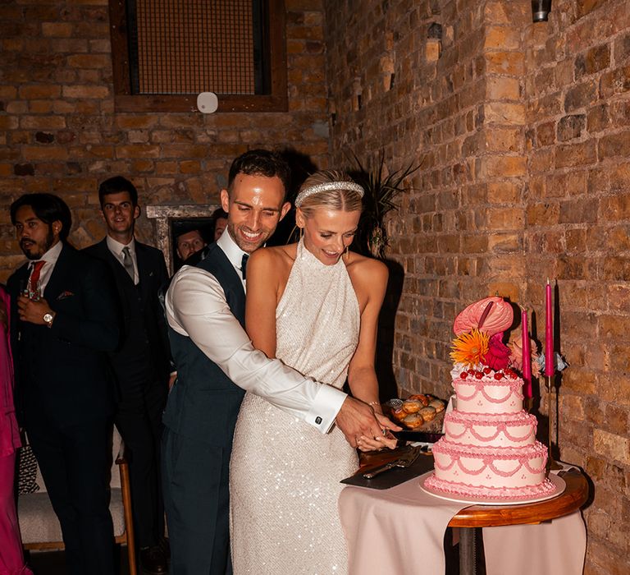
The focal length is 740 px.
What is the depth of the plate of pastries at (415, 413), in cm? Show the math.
Endpoints: (384, 408), (445, 412)
Actual span ≈ 24.1 cm
Span in pixels = √((445 − 384)² + (412 − 408)²) = 61 px
Depth = focal length × actual span / span in pixels = 740 × 24.1 / 61 = 292.4 cm
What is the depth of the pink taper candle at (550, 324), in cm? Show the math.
Endpoints: (549, 281), (549, 379)
Actual span ≈ 28.2 cm
Span in pixels = 379 − 281 = 98 px
Depth = focal length × actual span / span in pixels = 740 × 28.2 / 98 = 212.9 cm
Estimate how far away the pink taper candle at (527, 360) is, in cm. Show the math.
Endpoints: (524, 309), (528, 400)
Actual span ≈ 26.8 cm
Span in pixels = √((528 − 524)² + (400 − 309)²) = 91 px
Depth = focal length × actual span / span in pixels = 740 × 26.8 / 91 = 217.9 cm
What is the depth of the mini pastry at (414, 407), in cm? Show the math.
Endpoints: (403, 406), (423, 405)
Actual span ≈ 8.1 cm
Span in pixels = √((423 − 403)² + (406 − 405)²) = 20 px
Depth = focal length × actual span / span in pixels = 740 × 8.1 / 20 = 299.7 cm
